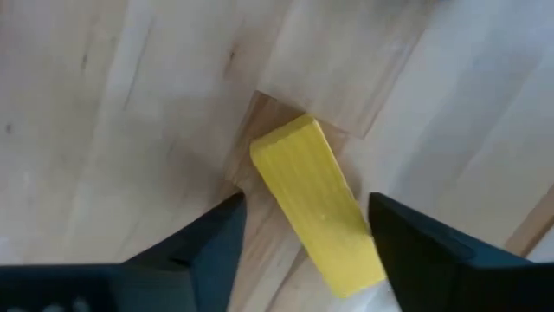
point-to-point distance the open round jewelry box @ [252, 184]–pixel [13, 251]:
Not in frame.
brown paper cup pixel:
Brown paper cup not visible.
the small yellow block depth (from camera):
0.09 m.
